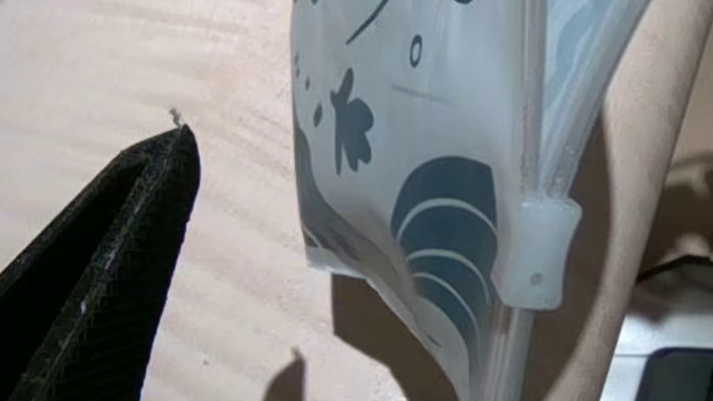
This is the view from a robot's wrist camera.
Is the surface at [48, 154] less than 30 cm away from where the picture was taken? Answer: yes
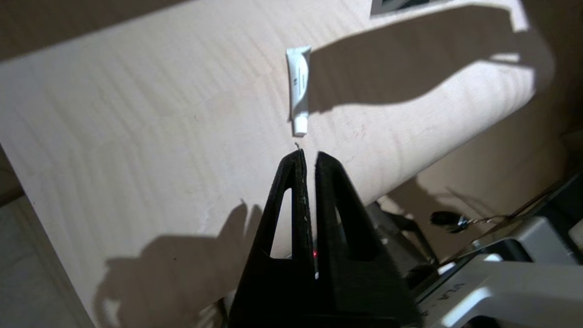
Is the surface at [74, 213] less than 50 cm away from where the picture was taken? Answer: yes
